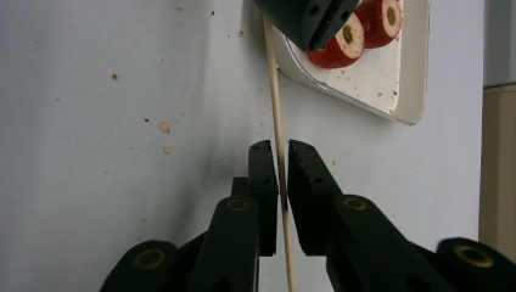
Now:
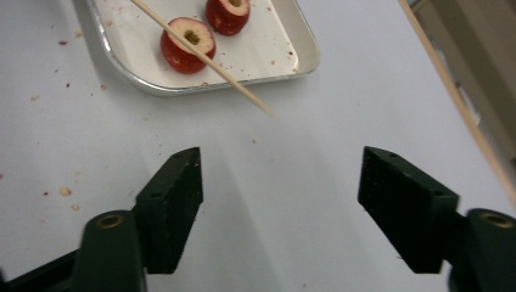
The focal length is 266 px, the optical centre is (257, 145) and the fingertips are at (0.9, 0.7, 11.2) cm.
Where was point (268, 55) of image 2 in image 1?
[379, 85]
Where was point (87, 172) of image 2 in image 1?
[191, 117]
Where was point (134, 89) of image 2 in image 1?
[263, 51]
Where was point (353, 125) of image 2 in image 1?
[405, 189]
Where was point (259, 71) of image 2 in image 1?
[367, 96]
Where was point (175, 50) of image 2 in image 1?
[331, 39]
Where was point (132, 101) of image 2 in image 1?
[257, 63]
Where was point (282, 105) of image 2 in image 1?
[367, 139]
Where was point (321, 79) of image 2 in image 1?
[403, 132]
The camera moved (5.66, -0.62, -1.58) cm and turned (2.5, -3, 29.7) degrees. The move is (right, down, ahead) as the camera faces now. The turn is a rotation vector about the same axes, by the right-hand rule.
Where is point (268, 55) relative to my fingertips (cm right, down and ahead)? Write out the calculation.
Match in image 1: (379, 85)
Lens distortion: small
Without the rotation = (379, 85) rotated by (-2.5, 3, -29.7) degrees = (350, 39)
Disparity in x = 350 - 268 = 82 px
Pixels from centre = 350 - 257 = 93 px
Depth = (focal length * move right - pixels from centre * move ahead) / disparity = (266 * 5.66 - 93 * (-1.58)) / 82 = (1505.56 - (-146.94)) / 82 = 1652.5 / 82 = 20.2 cm
Right of the camera = (x - centre x) * depth / focal length = (268 - 257) * 20.2 / 266 = 0.8 cm
Down from the camera = (y - centre y) * depth / focal length = (55 - 145) * 20.2 / 266 = -6.8 cm
From the fingertips = (right, down, depth) - fingertips = (0.8, -6.8, 20.2) - (0.9, 0.7, 11.2) = (-0.1, -7.5, 9.0) cm
Would closing now pinch that exact spot? no
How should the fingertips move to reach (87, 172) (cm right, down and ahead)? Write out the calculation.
Match in image 1: (191, 117)
Lens distortion: small
Without the rotation = (191, 117) rotated by (-2.5, 3, -29.7) degrees = (203, 161)
Disparity in x = 203 - 87 = 116 px
Pixels from centre = 203 - 257 = -54 px
Depth = (focal length * move right - pixels from centre * move ahead) / disparity = (266 * 5.66 - (-54) * (-1.58)) / 116 = (1505.56 - 85.32) / 116 = 1420.24 / 116 = 12.2 cm
Right of the camera = (x - centre x) * depth / focal length = (87 - 257) * 12.2 / 266 = -7.8 cm
Down from the camera = (y - centre y) * depth / focal length = (172 - 145) * 12.2 / 266 = 1.2 cm
From the fingertips = (right, down, depth) - fingertips = (-7.8, 1.2, 12.2) - (0.9, 0.7, 11.2) = (-8.7, 0.5, 1.0) cm
Would closing now pinch that exact spot? no
